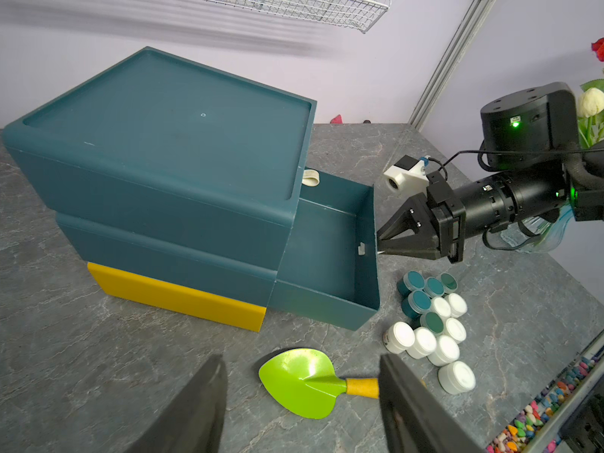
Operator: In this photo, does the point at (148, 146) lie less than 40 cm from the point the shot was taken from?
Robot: yes
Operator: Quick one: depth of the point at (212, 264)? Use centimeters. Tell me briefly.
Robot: The depth of the point at (212, 264) is 24.5 cm.
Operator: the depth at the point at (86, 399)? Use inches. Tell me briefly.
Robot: The range from the camera to the point at (86, 399) is 10.4 in.
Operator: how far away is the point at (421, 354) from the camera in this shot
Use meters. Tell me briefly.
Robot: The distance from the camera to the point at (421, 354) is 0.366 m.
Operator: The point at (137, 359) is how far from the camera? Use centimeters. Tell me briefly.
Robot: The range from the camera to the point at (137, 359) is 29.4 cm.
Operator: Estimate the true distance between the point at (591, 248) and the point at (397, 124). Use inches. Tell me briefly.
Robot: Going straight from the point at (591, 248) to the point at (397, 124) covers 22.9 in.
